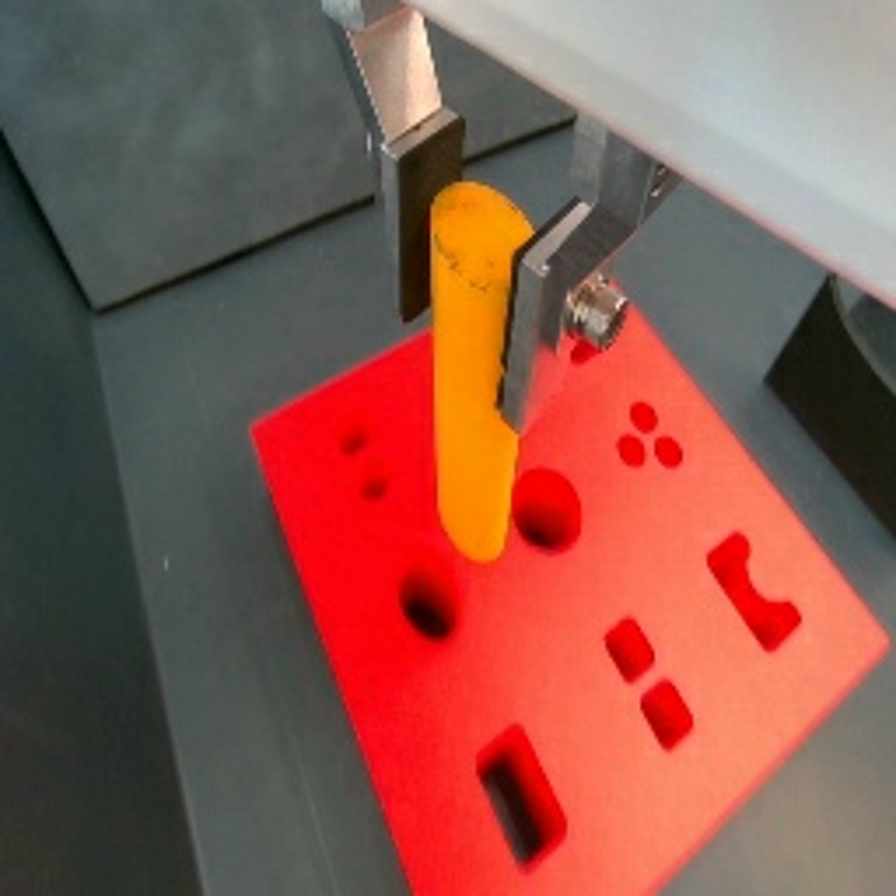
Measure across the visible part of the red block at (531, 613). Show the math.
True size ≈ 23.4 cm
Opposite edges: (336, 684), (794, 520)
Size in the image = √((794 - 336)² + (684 - 520)²) = 486 px
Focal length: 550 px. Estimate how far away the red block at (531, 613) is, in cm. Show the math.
Depth = focal length · true size / size in the image = 550 · 23.4 / 486 = 26.5 cm
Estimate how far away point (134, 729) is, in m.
0.249
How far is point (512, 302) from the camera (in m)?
0.120
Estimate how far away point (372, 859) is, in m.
0.251
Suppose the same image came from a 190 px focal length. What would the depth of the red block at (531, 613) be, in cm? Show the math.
Depth = focal length · true size / size in the image = 190 · 23.4 / 486 = 9.1 cm
